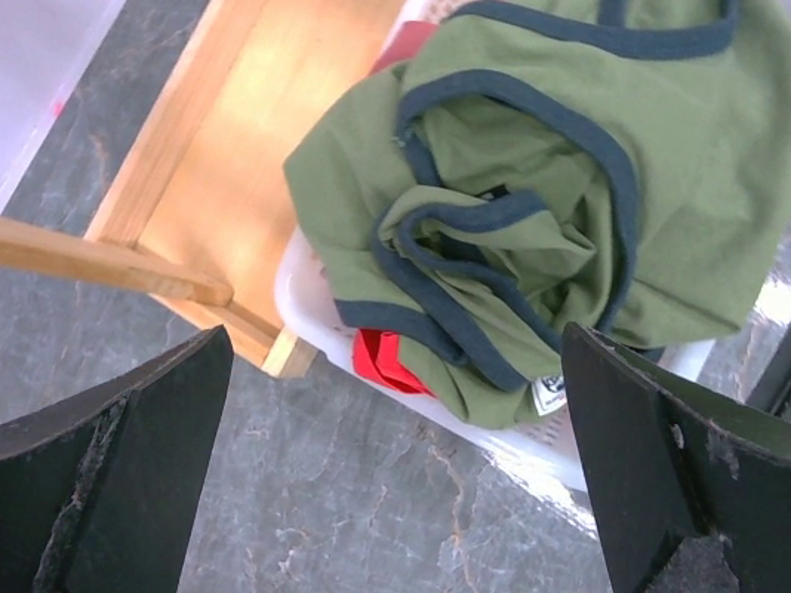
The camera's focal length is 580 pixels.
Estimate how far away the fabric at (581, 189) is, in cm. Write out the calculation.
Physical span ≈ 20.6 cm
Opposite edges: (477, 2), (667, 344)
Apparent span = sqrt((667 - 477)^2 + (344 - 2)^2) = 391 px
Distance from the camera = focal length * physical span / apparent span = 580 * 20.6 / 391 = 30.6 cm
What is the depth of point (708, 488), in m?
0.08
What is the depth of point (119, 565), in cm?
9.1
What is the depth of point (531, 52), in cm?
29.2
